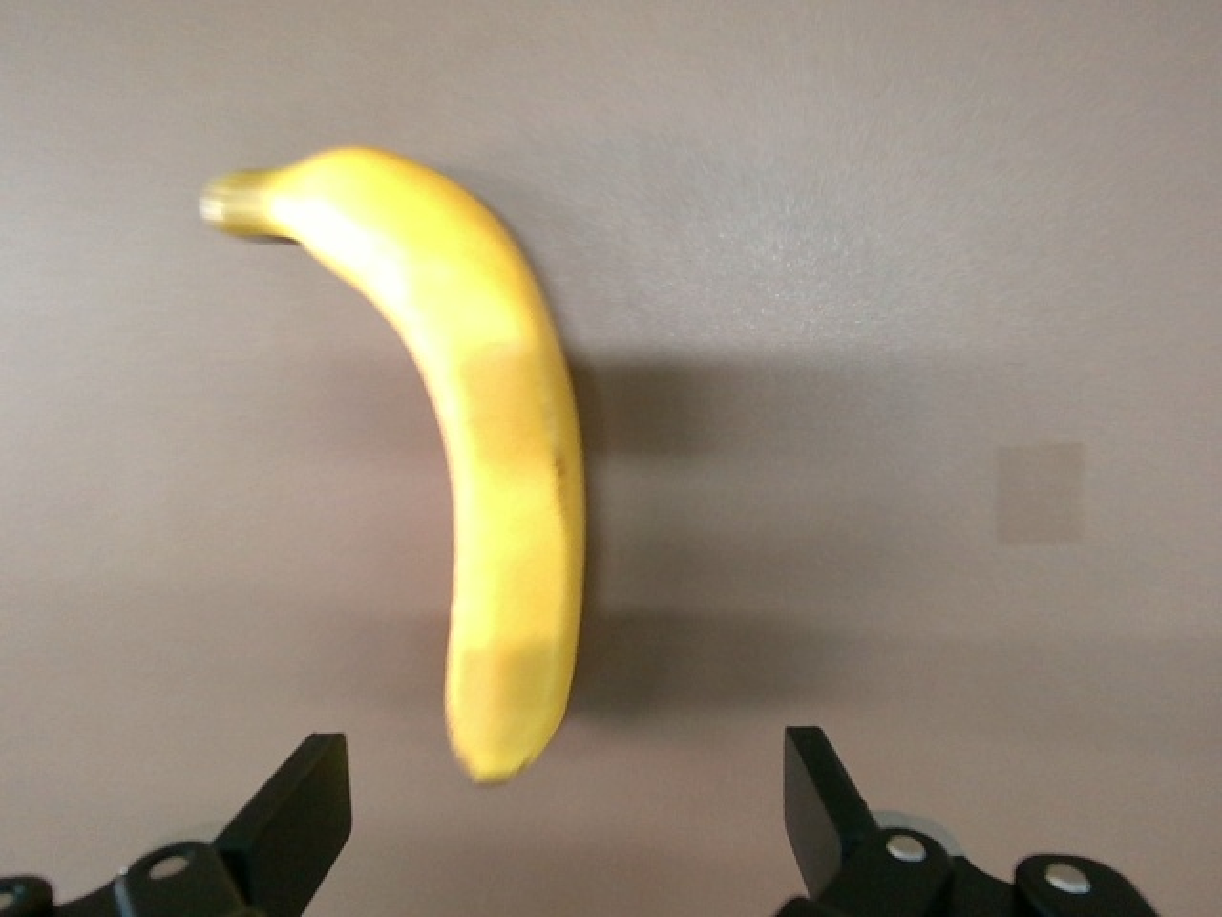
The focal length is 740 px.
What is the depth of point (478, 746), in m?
0.208
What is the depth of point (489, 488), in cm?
18.6
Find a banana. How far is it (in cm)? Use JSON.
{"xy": [401, 230], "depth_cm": 18.3}
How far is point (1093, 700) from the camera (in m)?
0.220
